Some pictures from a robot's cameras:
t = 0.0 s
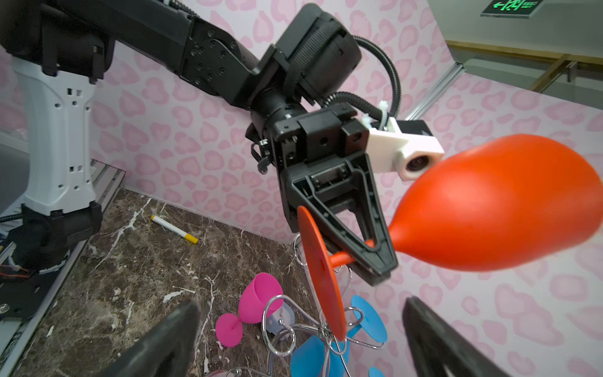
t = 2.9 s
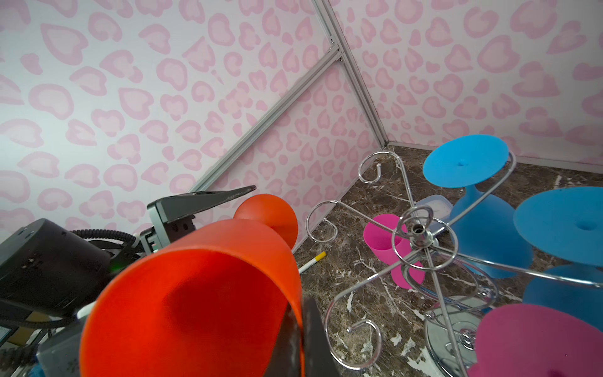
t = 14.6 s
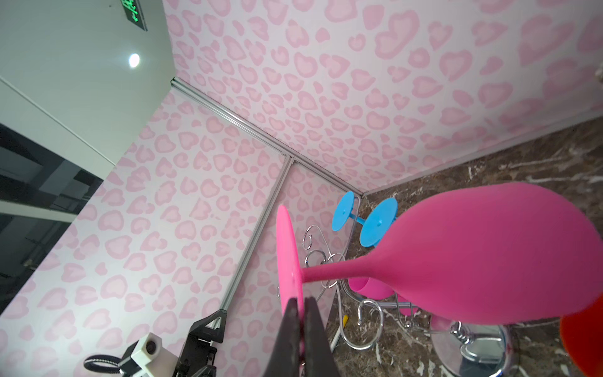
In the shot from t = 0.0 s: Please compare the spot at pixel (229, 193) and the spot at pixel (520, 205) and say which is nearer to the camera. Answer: spot at pixel (520, 205)
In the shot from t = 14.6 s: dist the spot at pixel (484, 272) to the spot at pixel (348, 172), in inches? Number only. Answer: 33.9
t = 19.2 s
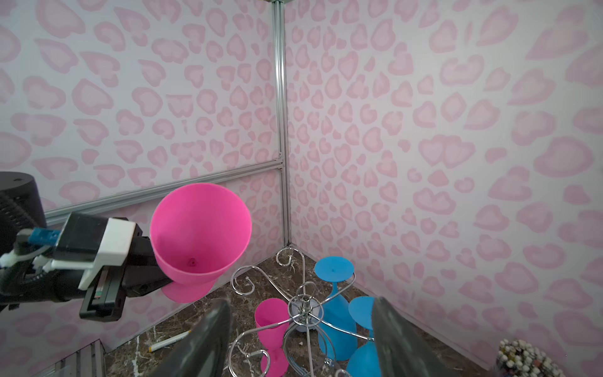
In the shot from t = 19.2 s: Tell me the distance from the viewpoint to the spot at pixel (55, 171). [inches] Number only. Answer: 19.7
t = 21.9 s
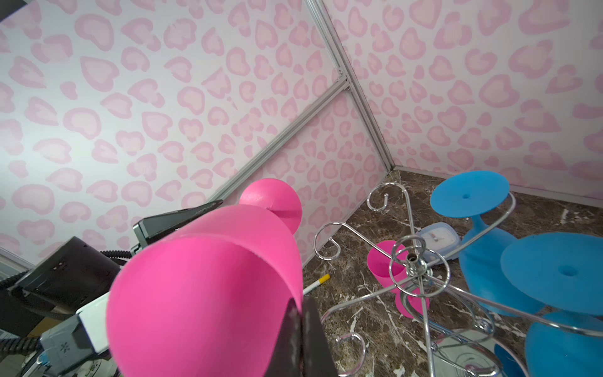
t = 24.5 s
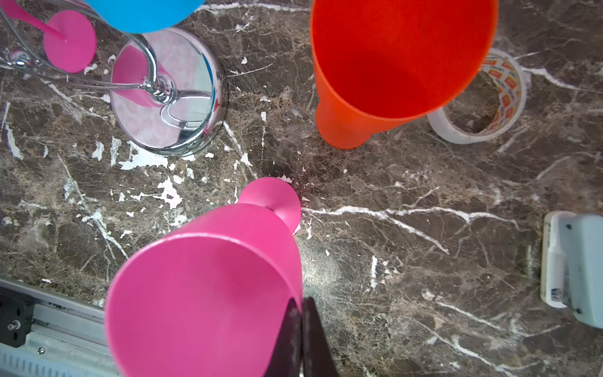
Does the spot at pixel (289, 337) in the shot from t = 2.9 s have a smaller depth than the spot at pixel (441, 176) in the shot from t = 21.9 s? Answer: yes
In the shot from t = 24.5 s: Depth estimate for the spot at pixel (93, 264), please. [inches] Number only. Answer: 11.8
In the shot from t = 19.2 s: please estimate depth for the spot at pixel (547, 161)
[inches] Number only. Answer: 16.5
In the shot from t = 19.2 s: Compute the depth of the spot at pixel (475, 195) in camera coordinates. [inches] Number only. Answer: 20.2
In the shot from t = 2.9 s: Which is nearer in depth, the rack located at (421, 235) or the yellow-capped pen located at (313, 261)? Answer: rack
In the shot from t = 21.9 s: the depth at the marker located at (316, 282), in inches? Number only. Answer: 27.0
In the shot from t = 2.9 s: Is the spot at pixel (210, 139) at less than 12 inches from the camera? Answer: no
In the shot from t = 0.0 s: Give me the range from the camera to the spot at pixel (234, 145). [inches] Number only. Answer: 28.0
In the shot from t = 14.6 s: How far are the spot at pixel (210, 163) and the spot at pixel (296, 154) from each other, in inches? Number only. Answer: 14.7
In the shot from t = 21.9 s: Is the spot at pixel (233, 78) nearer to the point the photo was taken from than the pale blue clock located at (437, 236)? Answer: no
